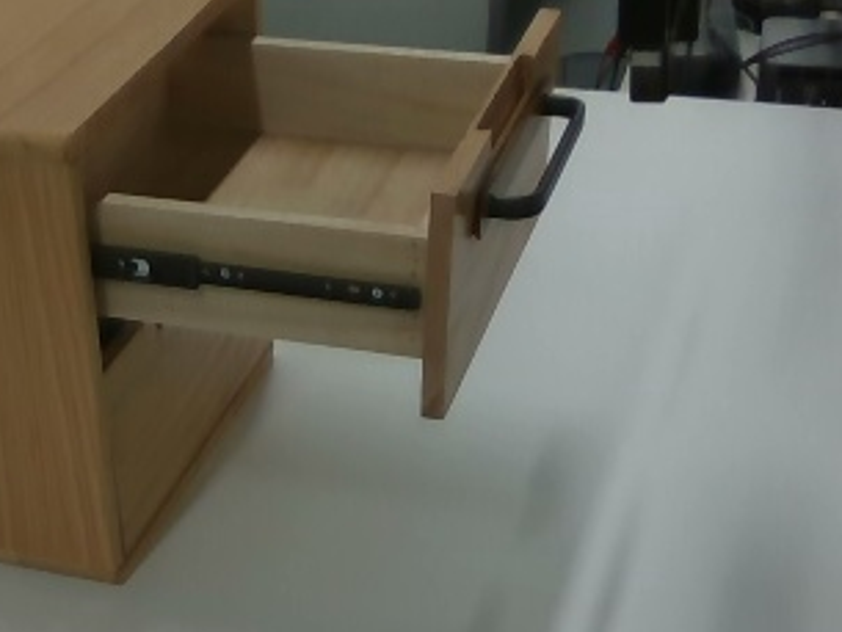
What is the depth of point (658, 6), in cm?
96.1
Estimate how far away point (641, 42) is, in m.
0.976
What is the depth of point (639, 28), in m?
0.974
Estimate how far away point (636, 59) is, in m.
1.001
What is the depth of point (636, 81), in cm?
100.9
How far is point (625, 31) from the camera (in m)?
0.976
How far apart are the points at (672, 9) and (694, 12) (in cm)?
9.6
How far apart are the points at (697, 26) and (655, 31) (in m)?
0.126
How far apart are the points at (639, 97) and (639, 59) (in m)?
0.029
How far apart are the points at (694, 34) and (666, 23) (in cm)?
10.6
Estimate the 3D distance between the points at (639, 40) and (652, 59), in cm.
2.6
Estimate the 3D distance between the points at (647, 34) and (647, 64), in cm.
3.1
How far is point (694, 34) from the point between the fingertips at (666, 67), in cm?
4.4
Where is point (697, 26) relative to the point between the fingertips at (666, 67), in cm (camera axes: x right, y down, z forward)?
2.5, -3.2, 2.0
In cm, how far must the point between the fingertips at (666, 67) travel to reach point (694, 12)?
4.8
